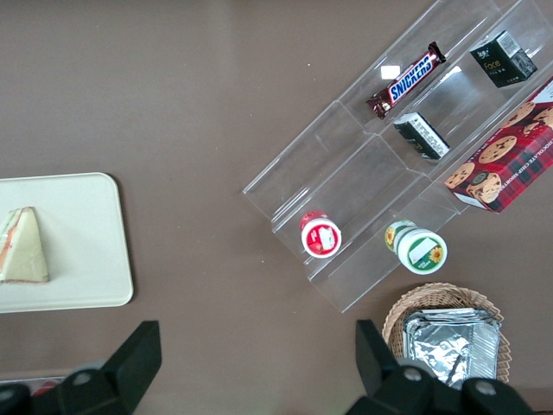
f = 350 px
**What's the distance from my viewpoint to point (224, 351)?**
About 674 millimetres from the camera.

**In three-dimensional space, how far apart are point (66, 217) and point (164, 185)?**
I get 194 millimetres.

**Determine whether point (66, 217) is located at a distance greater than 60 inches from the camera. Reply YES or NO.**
NO

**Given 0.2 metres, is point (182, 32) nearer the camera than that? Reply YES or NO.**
NO

